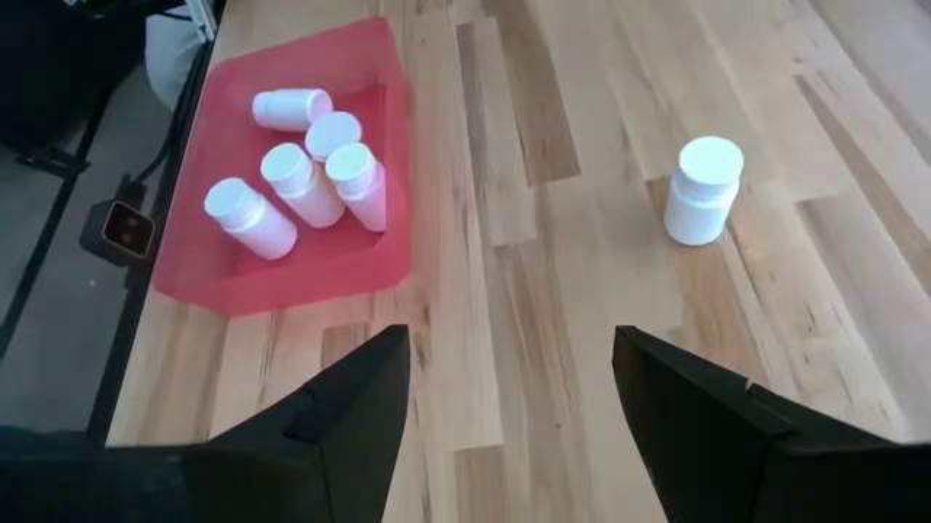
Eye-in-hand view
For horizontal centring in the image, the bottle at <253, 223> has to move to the right.
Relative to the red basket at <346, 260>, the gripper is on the right.
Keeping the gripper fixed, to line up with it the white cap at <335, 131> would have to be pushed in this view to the right.
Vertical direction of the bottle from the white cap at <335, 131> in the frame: down
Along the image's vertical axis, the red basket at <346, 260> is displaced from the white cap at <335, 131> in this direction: down.
